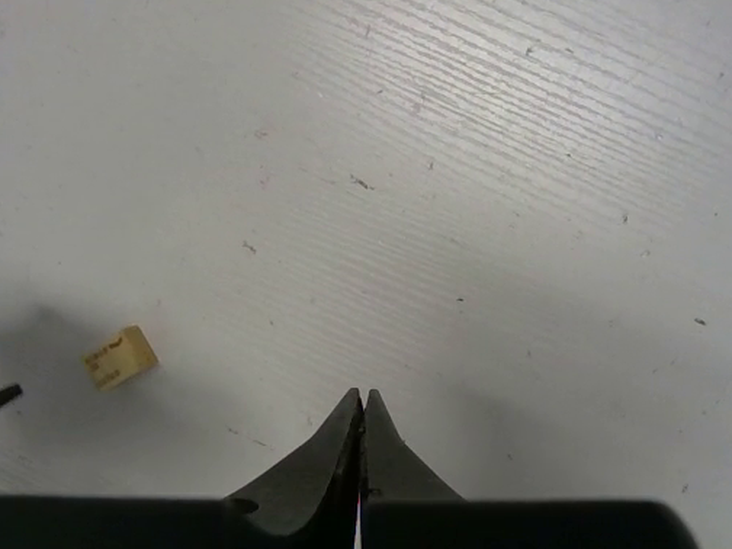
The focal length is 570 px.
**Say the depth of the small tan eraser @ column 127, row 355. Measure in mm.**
About 282 millimetres.

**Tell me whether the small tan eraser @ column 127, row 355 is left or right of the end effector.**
Left.

